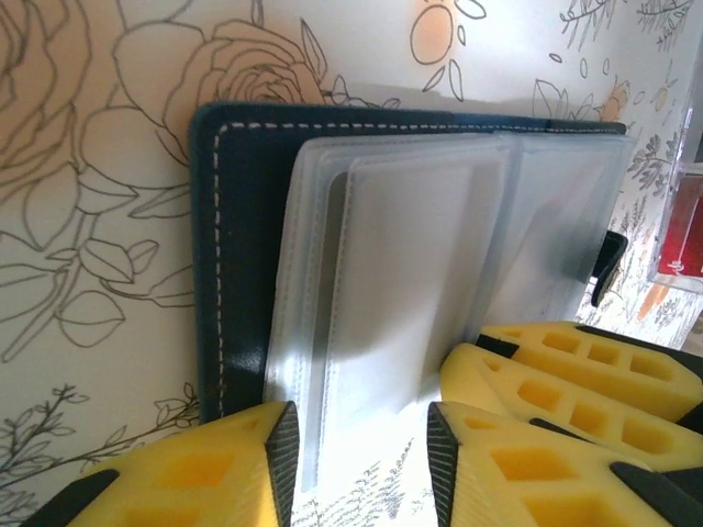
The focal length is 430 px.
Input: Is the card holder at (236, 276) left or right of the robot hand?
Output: left
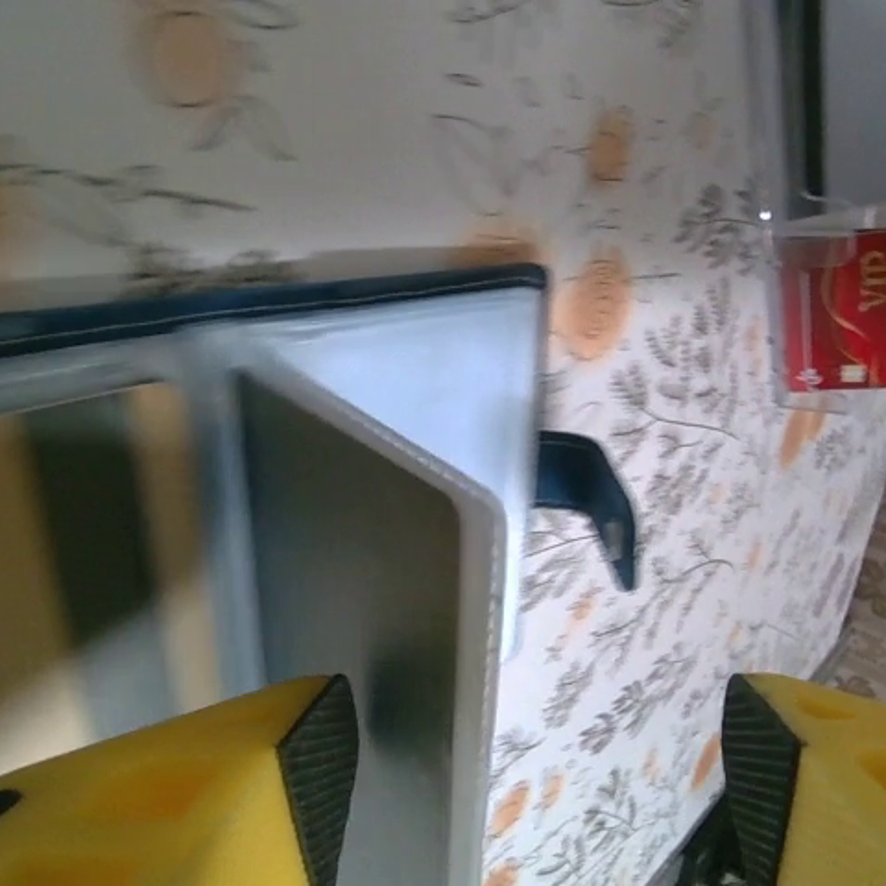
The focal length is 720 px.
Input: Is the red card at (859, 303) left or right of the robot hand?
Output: right
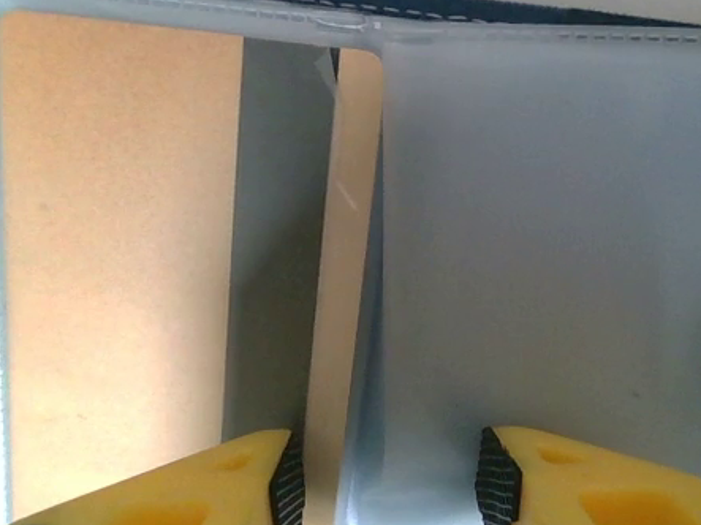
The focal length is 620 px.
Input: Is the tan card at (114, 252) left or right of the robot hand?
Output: left
